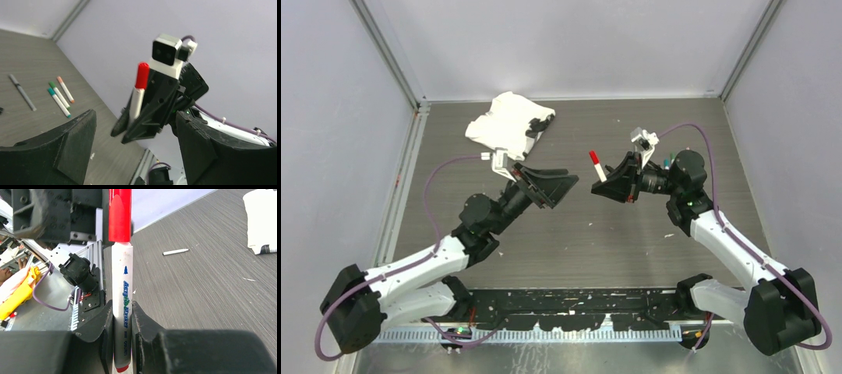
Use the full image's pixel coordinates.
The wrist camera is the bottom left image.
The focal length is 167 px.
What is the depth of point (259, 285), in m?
0.357
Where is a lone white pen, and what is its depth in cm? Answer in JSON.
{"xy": [176, 251], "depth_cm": 53.5}
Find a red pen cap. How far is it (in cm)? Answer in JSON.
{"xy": [120, 216], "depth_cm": 8.7}
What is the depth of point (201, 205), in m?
0.629
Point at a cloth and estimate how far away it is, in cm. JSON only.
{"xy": [268, 219], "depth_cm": 42.3}
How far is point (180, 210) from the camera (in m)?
0.674
